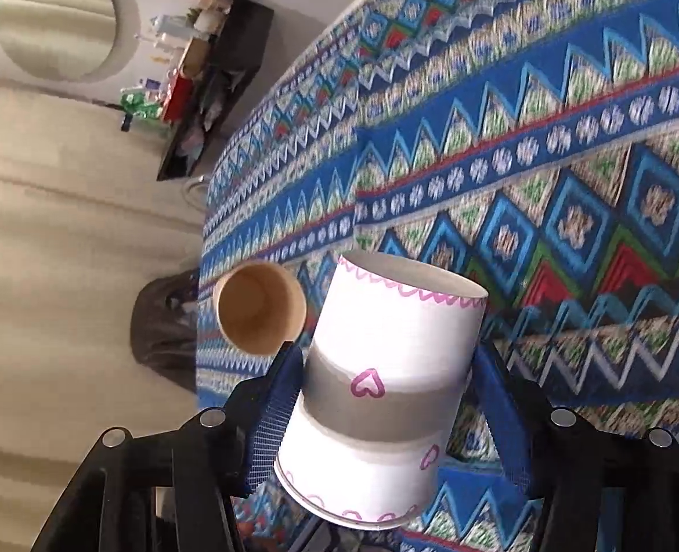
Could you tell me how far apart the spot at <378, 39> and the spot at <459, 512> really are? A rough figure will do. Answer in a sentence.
I'd say 13 inches.
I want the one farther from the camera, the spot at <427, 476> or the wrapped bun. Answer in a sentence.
I can't spot any wrapped bun.
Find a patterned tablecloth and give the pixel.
<616, 198>
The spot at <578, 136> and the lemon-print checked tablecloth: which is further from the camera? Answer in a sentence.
There isn't a lemon-print checked tablecloth in this view.
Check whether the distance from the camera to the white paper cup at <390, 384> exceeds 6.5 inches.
No
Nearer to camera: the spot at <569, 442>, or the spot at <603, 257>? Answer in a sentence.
It looks like the spot at <569, 442> is nearer.
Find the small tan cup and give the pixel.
<259, 309>
